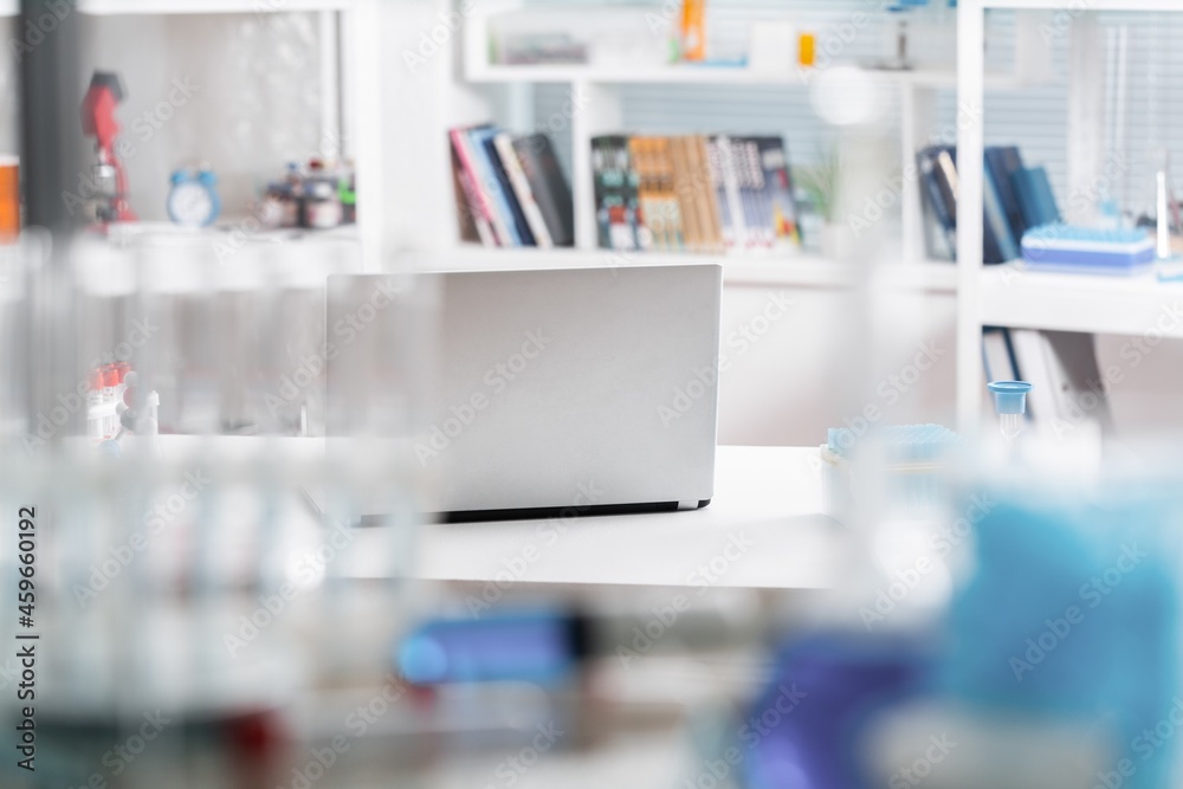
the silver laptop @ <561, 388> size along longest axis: 0.36 m.
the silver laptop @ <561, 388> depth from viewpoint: 2.05 m.
